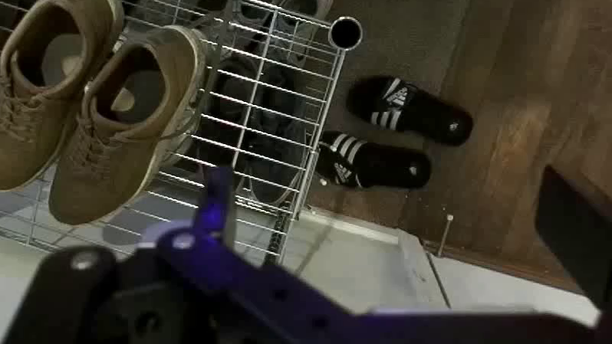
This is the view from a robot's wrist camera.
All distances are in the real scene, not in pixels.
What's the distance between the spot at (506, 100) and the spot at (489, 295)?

I get 0.440 meters.

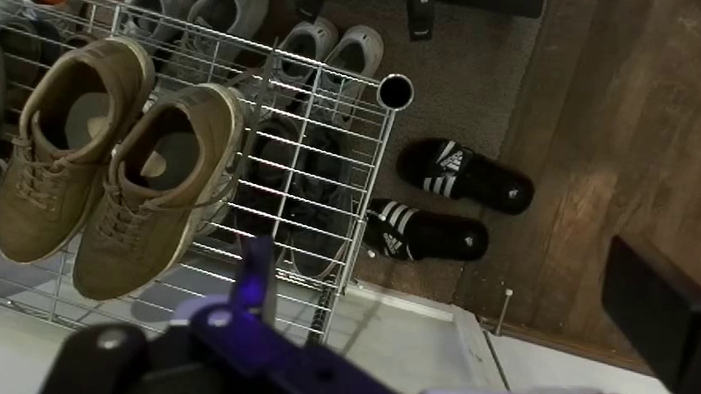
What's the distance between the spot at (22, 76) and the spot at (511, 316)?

I get 1.049 meters.

